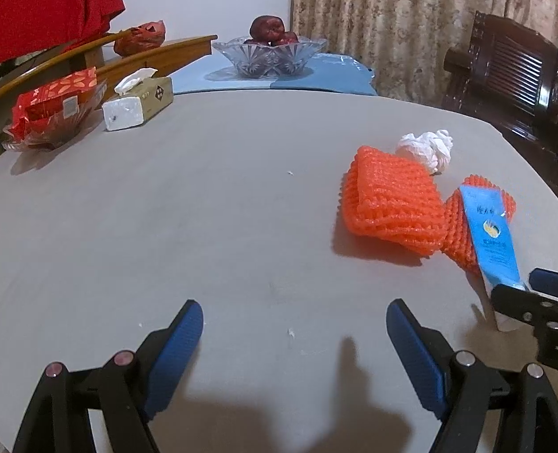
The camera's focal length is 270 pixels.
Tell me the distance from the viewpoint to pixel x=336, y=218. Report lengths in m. 0.215 m
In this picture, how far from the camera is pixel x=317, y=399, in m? 0.118 m
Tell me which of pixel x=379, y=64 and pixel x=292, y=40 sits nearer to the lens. pixel x=292, y=40
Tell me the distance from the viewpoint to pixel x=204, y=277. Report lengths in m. 0.177 m
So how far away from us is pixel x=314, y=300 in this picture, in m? 0.162 m
